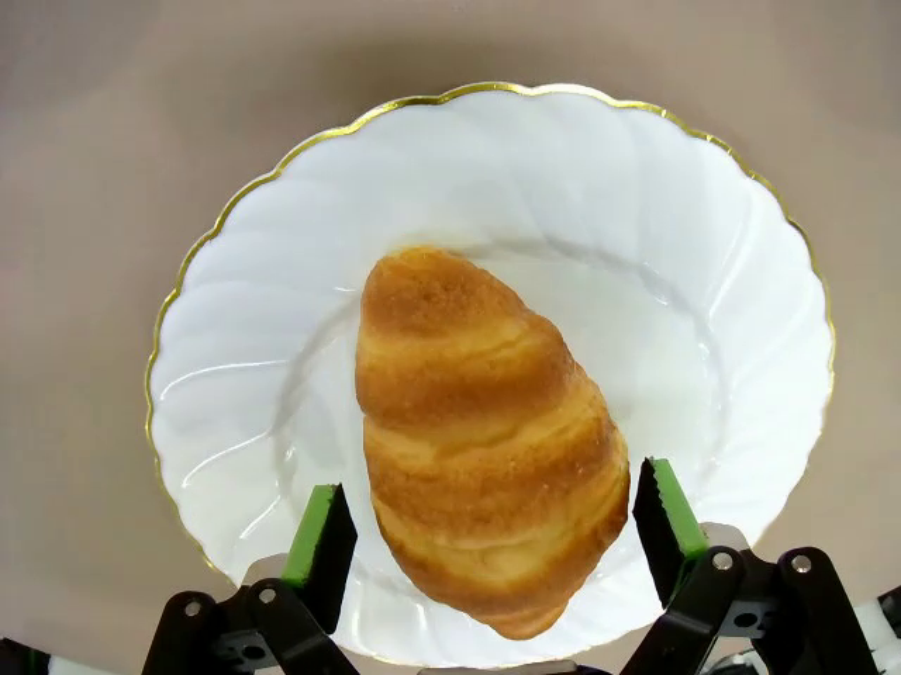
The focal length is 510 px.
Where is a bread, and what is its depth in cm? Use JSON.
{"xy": [496, 449], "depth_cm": 10.7}
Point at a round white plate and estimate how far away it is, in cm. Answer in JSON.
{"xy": [621, 218], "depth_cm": 11.5}
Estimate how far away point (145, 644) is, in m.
0.221
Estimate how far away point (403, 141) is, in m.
0.103
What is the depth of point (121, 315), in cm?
13.1
